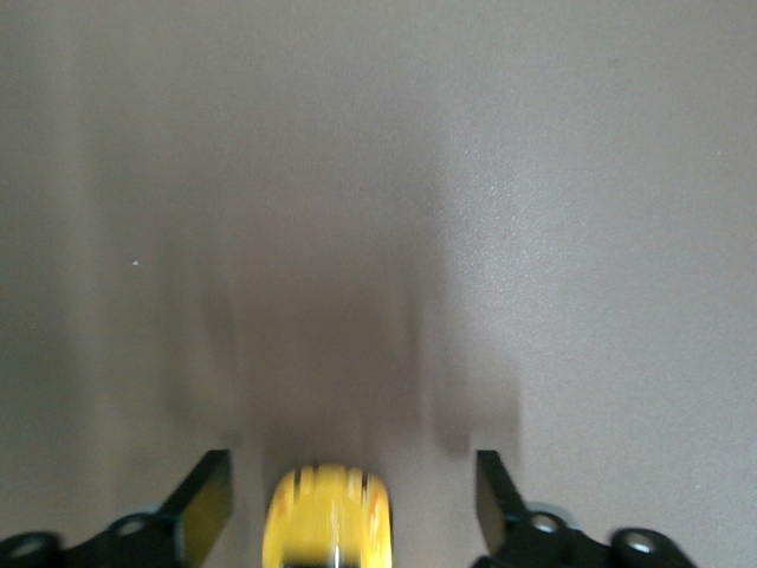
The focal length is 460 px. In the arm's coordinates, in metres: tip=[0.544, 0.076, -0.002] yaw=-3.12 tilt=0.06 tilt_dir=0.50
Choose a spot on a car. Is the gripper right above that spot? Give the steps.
Car: at (329, 516)
Where the gripper would land: (355, 454)
Offset right in the picture ≈ -0.006 m
Offset up in the picture ≈ -0.012 m
Picture right, in the arm's axes = (cos(yaw), sin(yaw)) = (cos(-3.12), sin(-3.12)) = (-1.000, -0.022)
Picture up, in the arm's axes = (-sin(yaw), cos(yaw)) = (0.022, -1.000)
Move = offset right × picture right + offset up × picture up = -0.006 × (-1.000, -0.022) + (-0.012) × (0.022, -1.000) = (0.006, 0.012) m
Target = tip + move = (0.544, 0.076) + (0.006, 0.012) = (0.550, 0.088) m
Distance to move = √(0.006² + 0.012²) = 0.013 m
Lined up (within 0.02 m)? 0.013 < 0.02, so yes
